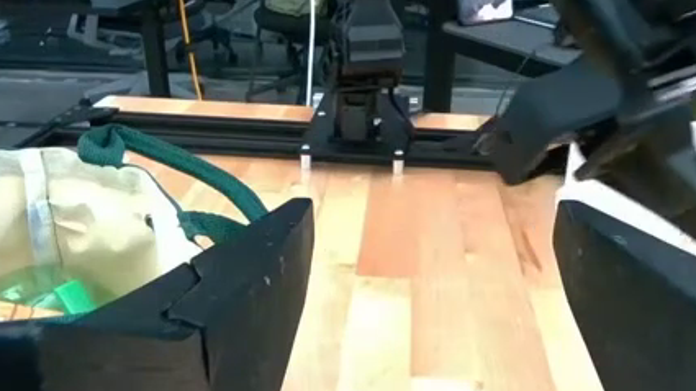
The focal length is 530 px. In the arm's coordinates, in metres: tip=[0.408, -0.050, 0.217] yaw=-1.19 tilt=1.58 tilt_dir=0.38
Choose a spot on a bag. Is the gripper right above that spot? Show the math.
Bag: pixel (30, 208)
Going straight down, the gripper lands: below the picture
Offset right in the picture ≈ -0.195 m
Offset up in the picture ≈ 0.154 m
Picture right, in the arm's axes = (cos(yaw), sin(yaw)) = (cos(-1.19), sin(-1.19)) = (0.372, -0.928)
Picture up, in the arm's axes = (-sin(yaw), cos(yaw)) = (0.928, 0.372)
Move = offset right × picture right + offset up × picture up = -0.195 × (0.372, -0.928) + 0.154 × (0.928, 0.372) = (0.070, 0.238) m
Target = tip + move = (0.408, -0.050) + (0.070, 0.238) = (0.478, 0.188) m
Length of the move = √(0.070² + 0.238²) = 0.248 m
Lined up (within 0.02 m)? 0.248 ≥ 0.02, so no
